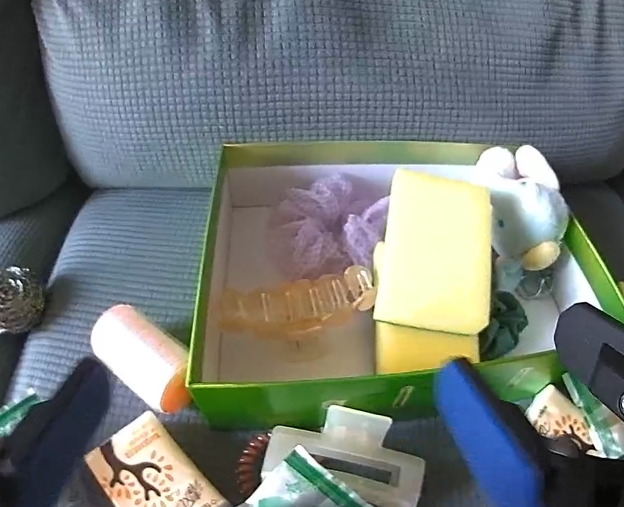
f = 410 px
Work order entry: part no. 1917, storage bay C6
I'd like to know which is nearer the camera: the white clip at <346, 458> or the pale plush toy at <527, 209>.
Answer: The white clip is closer to the camera.
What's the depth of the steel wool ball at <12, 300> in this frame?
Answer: The camera is 25.6 cm from the steel wool ball at <12, 300>.
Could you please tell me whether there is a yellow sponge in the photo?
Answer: Yes, there is a yellow sponge in the photo.
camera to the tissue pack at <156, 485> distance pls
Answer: 17.8 cm.
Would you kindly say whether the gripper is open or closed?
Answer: The gripper is open.
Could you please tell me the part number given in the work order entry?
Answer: The part number given is 1917.
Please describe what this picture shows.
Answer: A gripper's blurry jaws reach towards an open green-edged box on a grey-blue couch, with yellow sponges, a purple mesh puff, a claw clip and a plush toy in the box, and packets, a roll and a pale clip around it.
